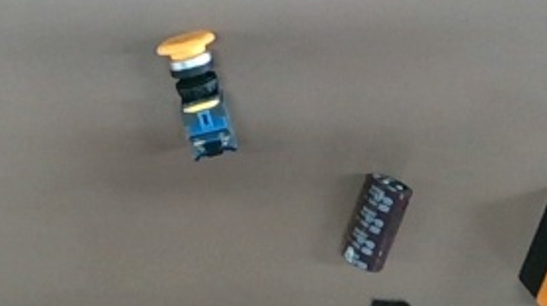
If y coordinates were measured upward from the bottom edge of the photo, which of the dark cylinder at pixel column 380, row 220 or the orange-capped button at pixel column 198, row 91 would have the smaller y? -> the dark cylinder
After the orange-capped button at pixel column 198, row 91 and the dark cylinder at pixel column 380, row 220 trade places, the orange-capped button at pixel column 198, row 91 ends up on which side of where it started in the image, right or left? -> right
From the camera, which is not to the right of the other, the dark cylinder at pixel column 380, row 220 or the orange-capped button at pixel column 198, row 91? -> the orange-capped button
If a horizontal line swept up the image from its bottom edge, which would it touch first, the orange-capped button at pixel column 198, row 91 or the dark cylinder at pixel column 380, row 220? -> the dark cylinder
